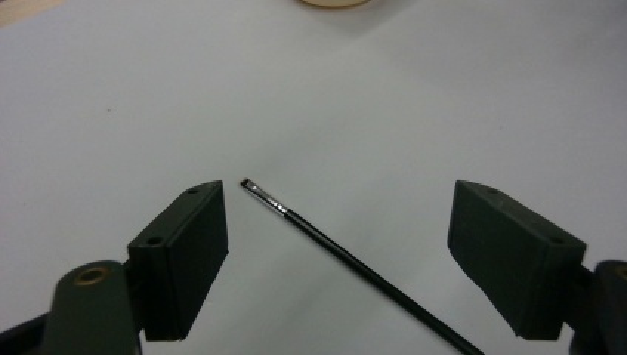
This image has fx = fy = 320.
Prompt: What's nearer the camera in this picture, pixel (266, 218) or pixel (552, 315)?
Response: That's pixel (552, 315).

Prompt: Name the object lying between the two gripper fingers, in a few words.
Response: A thin black-handled brush

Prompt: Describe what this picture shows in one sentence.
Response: A robot gripper's two open dark fingers are positioned over a white surface, with a slender black-handled brush lying between them and the edge of a pale yellowish object visible at the top.

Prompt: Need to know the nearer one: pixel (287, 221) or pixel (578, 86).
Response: Looks like pixel (287, 221).

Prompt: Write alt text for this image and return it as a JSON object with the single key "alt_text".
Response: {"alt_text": "A thin black-handled brush lying diagonally on a white surface between two dark gripper fingers."}

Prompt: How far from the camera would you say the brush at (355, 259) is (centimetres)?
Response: Approximately 16.3 centimetres.

